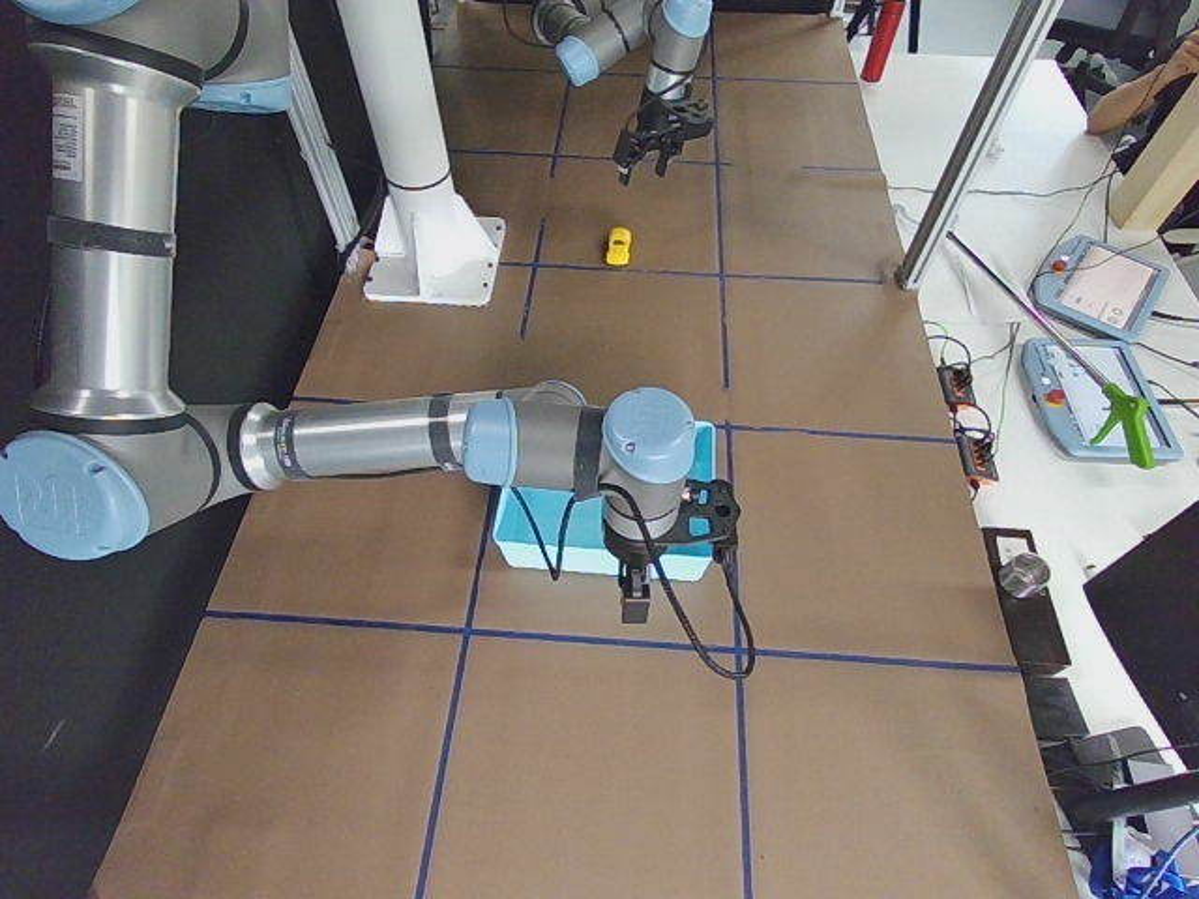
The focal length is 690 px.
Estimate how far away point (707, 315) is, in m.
1.399
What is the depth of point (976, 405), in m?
1.375
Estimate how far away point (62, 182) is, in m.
0.544
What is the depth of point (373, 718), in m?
0.952
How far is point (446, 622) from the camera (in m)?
1.031
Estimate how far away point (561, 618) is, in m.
1.033
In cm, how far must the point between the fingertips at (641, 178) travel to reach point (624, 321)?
27.1
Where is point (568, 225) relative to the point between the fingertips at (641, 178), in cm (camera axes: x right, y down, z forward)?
-15.0, 1.7, 23.5
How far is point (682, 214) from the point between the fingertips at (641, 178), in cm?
28.3
